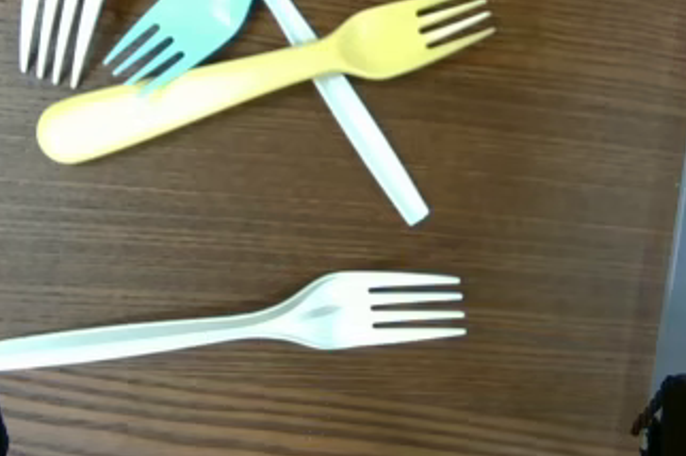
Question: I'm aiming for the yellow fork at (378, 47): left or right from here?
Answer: right

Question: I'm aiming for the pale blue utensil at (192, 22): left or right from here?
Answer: left

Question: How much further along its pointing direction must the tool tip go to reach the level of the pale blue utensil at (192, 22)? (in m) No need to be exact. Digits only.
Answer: 0.16

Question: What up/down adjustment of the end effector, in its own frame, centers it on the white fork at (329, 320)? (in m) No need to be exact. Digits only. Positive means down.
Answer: 0.08

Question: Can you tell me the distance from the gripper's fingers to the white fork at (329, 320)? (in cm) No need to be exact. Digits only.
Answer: 15

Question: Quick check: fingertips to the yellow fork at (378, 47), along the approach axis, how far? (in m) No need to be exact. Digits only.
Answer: 0.16

